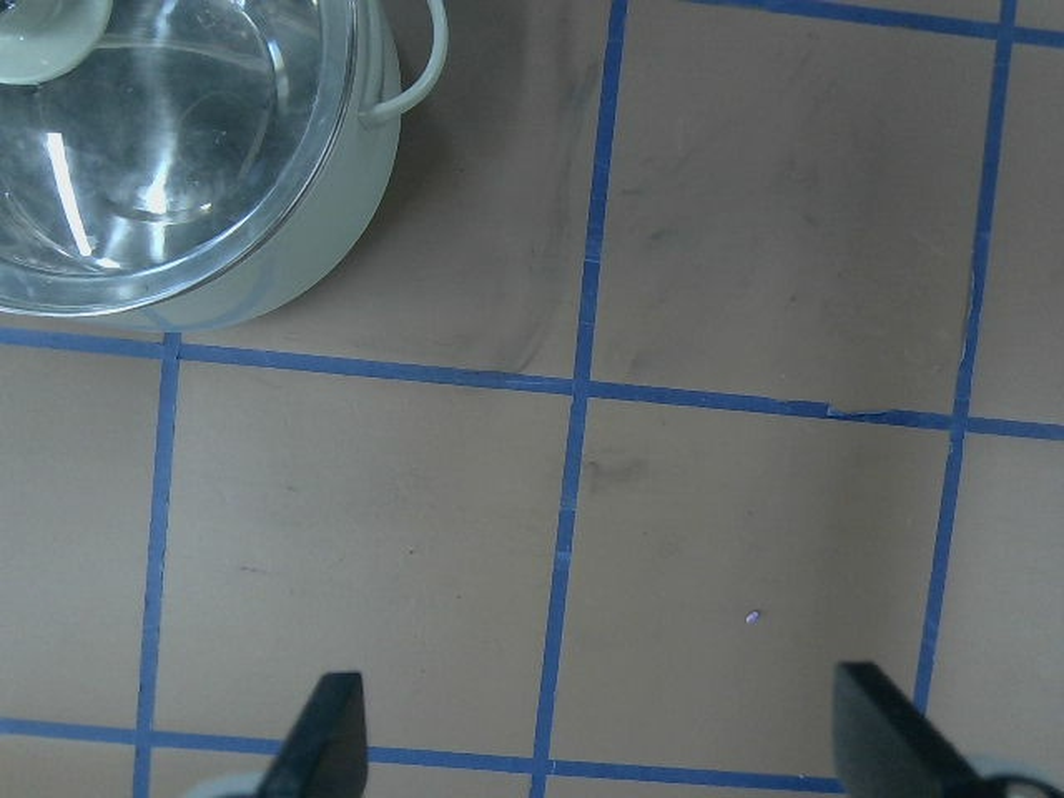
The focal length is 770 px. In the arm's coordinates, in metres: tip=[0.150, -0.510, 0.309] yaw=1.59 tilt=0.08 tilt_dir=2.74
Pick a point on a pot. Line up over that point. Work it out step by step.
Pot: at (197, 153)
Going straight down, the gripper lands at: (540, 487)
Offset right in the picture: about -0.178 m
Offset up in the picture: about 0.186 m
Picture right, in the arm's axes = (cos(yaw), sin(yaw)) = (cos(1.59), sin(1.59)) = (-0.019, 1.000)
Picture up, in the arm's axes = (-sin(yaw), cos(yaw)) = (-1.000, -0.019)
Move = offset right * picture right + offset up * picture up = -0.178 * (-0.019, 1.000) + 0.186 * (-1.000, -0.019) = (-0.183, -0.182) m
Goal = tip + move = (0.150, -0.510) + (-0.183, -0.182) = (-0.033, -0.692) m
Distance to move = sqrt((-0.183)^2 + (-0.182)^2) = 0.258 m
Lined up before moving (within 0.02 m)? 0.258 >= 0.02, so no
